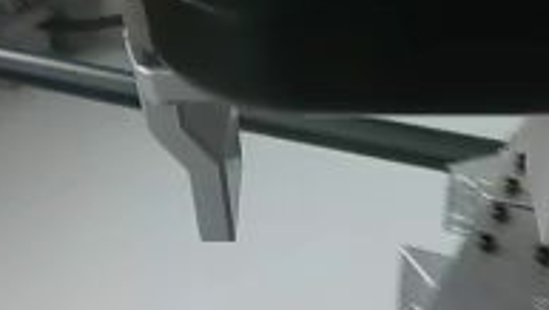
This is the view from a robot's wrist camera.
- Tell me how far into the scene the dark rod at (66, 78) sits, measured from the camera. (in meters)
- roughly 0.72 m
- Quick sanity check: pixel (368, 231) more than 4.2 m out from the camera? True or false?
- false
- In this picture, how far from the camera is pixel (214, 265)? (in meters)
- roughly 1.58 m
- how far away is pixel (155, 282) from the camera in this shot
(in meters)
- roughly 1.54 m
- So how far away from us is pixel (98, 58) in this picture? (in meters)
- roughly 2.38 m
